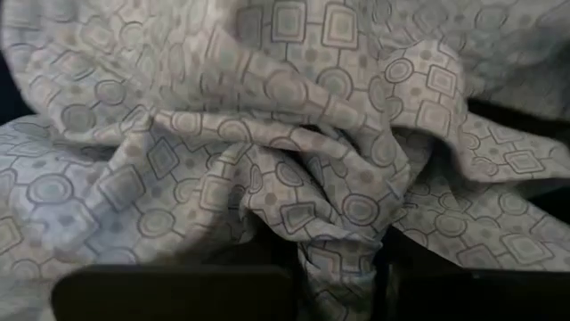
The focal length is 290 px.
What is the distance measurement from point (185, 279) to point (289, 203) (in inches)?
1.65

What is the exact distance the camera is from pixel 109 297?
0.118 ft

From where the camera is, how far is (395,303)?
5.2 cm

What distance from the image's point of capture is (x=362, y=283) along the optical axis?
0.219ft

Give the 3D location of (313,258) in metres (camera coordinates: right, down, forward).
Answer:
(0.006, 0.023, 0.069)

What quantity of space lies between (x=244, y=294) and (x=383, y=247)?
1.67 inches

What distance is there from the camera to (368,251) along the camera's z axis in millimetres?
68

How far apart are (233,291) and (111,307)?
16mm

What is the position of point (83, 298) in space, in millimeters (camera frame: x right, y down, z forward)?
(-26, 17, 36)

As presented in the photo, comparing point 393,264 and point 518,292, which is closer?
point 518,292

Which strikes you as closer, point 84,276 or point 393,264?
point 84,276

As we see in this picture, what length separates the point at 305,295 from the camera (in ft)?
0.237

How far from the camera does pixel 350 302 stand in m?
0.070

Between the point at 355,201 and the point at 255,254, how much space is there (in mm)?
28

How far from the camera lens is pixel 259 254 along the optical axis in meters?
0.065

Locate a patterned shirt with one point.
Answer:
(266,169)

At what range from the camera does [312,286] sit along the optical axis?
7.0cm
